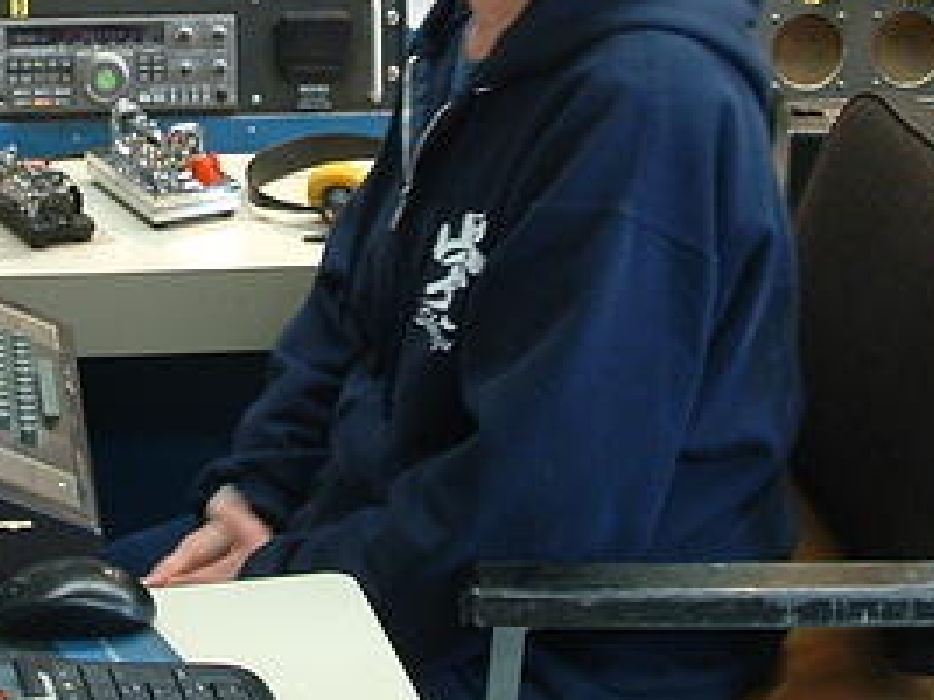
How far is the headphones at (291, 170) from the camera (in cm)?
273.3
